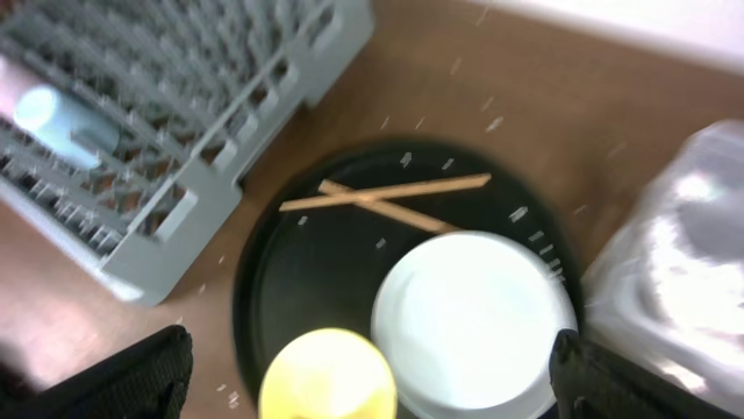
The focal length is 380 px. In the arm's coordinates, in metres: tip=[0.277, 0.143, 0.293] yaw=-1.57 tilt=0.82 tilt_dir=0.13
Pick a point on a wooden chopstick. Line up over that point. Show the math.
Wooden chopstick: pixel (433, 186)
Going straight down, the gripper lands at: (410, 358)
Error right in the image ≈ 0.032 m
Error up in the image ≈ 0.190 m
Image right, in the arm's axes = (cos(yaw), sin(yaw)) = (cos(-1.57), sin(-1.57)) = (0.001, -1.000)
Image up, in the arm's axes = (-sin(yaw), cos(yaw)) = (1.000, 0.001)
Move = error right × image right + error up × image up = 0.032 × (0.001, -1.000) + 0.190 × (1.000, 0.001) = (0.190, -0.032) m
Goal = tip + move = (0.277, 0.143) + (0.190, -0.032) = (0.467, 0.111) m
Distance to move = √(0.190² + (-0.032)²) = 0.193 m
Lined up to begin with (within 0.02 m)? 0.193 ≥ 0.02, so no
